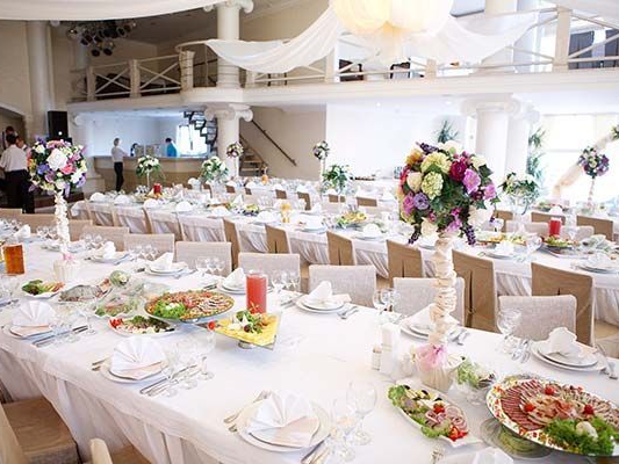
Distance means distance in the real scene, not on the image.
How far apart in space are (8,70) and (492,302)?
55.3ft

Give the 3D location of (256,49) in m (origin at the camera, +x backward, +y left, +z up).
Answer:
(-6.18, 0.66, 2.26)

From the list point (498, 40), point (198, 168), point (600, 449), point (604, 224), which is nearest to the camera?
point (600, 449)

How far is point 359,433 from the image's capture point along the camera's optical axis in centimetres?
163

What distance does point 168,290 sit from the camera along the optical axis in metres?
2.93

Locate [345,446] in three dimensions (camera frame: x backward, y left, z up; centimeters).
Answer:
(-155, -11, -66)

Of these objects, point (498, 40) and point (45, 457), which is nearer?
point (45, 457)

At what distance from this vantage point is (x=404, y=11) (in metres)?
3.08

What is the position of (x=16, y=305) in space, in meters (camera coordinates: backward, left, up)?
(-2.78, 1.65, -0.42)

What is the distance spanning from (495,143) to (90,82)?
12966 millimetres

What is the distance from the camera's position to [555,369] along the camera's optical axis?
83.3 inches

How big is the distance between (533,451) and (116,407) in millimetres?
1503

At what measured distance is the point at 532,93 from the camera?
842 cm

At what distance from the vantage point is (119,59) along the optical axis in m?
19.5

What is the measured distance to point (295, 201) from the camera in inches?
294

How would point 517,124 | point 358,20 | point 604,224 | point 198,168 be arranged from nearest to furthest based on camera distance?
point 358,20 → point 604,224 → point 517,124 → point 198,168

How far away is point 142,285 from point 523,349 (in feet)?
6.63

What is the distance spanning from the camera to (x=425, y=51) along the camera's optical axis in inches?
190

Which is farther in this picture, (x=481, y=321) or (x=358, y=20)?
(x=481, y=321)

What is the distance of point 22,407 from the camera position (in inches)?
97.0

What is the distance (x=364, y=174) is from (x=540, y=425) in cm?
1390

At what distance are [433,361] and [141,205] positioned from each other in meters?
6.29

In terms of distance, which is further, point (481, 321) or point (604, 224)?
point (604, 224)
